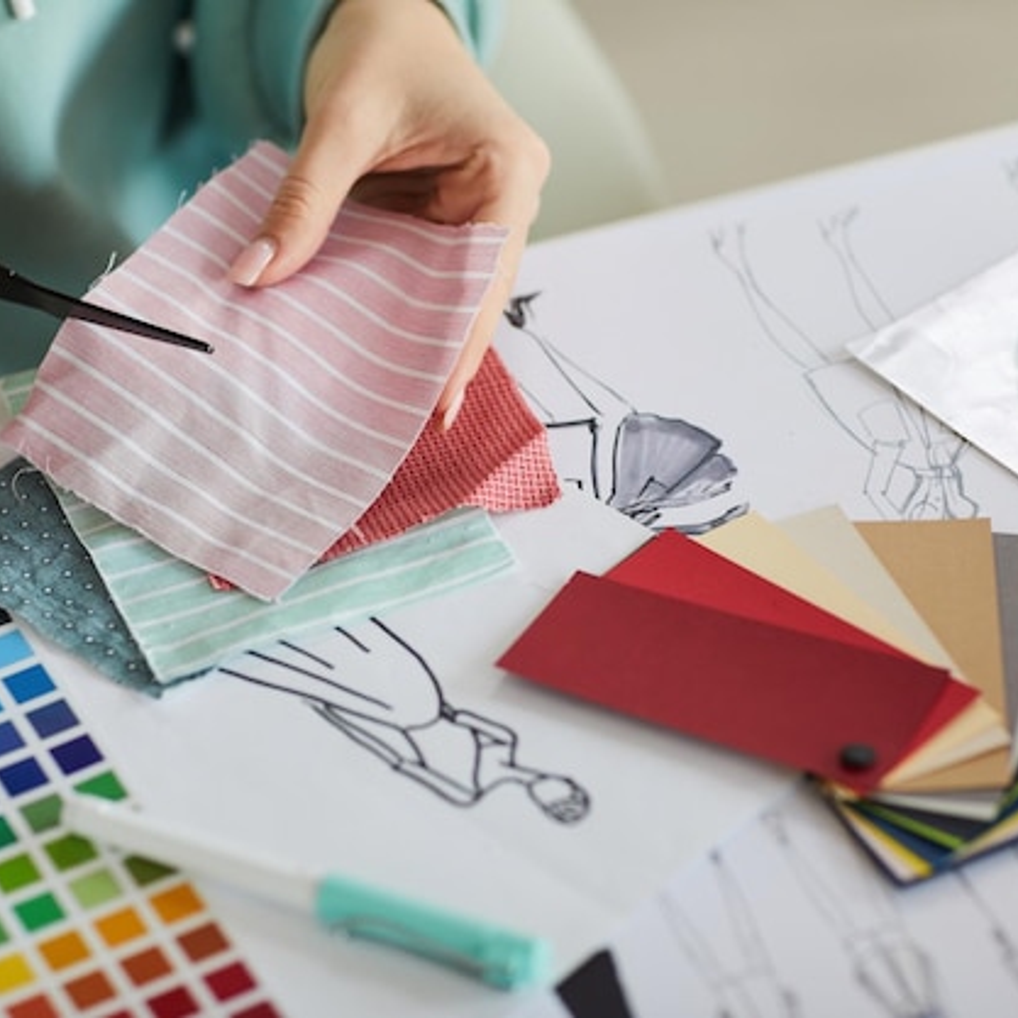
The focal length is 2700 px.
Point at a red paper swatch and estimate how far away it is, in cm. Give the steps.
Position in the image: (738, 677)
Opposite edges: (528, 628), (963, 706)
Size in the image = √((963 - 528)² + (706 - 628)²) = 442 px
Actual size ≈ 11.5 cm
Depth = focal length · actual size / size in the image = 2700 · 11.5 / 442 = 70.2 cm
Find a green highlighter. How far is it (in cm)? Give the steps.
Position in the image: (323, 894)
Opposite edges: (64, 806), (548, 972)
Size in the image = √((548 - 64)² + (972 - 806)²) = 512 px
Actual size ≈ 12.4 cm
Depth = focal length · actual size / size in the image = 2700 · 12.4 / 512 = 65.4 cm
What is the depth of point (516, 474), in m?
0.775
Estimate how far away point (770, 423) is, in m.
0.803
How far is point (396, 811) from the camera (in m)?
0.687
